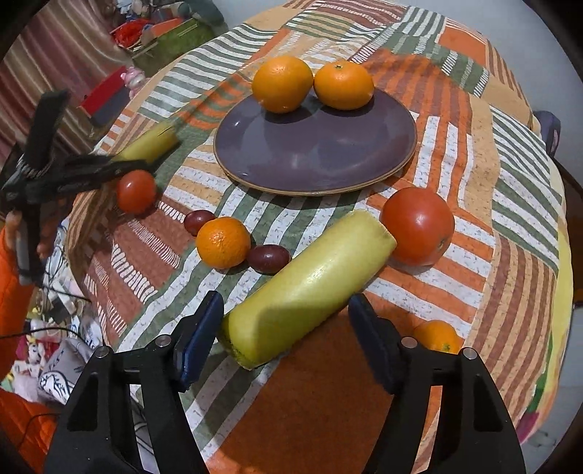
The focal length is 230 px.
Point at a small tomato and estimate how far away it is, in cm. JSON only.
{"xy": [137, 191], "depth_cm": 17.7}
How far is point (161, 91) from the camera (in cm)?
28.3
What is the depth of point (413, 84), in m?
0.198
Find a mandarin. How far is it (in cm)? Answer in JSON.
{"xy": [223, 243], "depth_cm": 13.5}
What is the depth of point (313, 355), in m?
0.114
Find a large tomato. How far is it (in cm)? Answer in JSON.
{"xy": [417, 226], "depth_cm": 10.5}
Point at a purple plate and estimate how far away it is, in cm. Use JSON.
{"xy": [317, 153], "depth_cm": 18.1}
